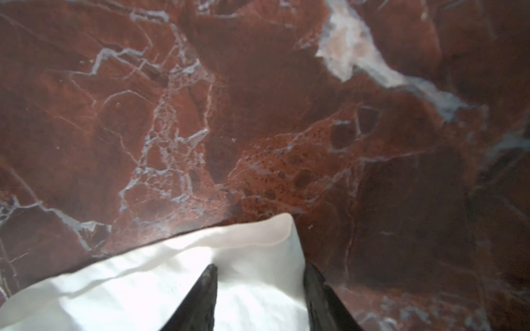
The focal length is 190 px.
Input: Using the camera on the wrist, should the hand be nudged up or down to point right at the white cloth seen at (127, 292)?
Output: Down
Input: Which way should the end effector shift to line up with the white cloth seen at (127, 292), left or right?
Output: Left
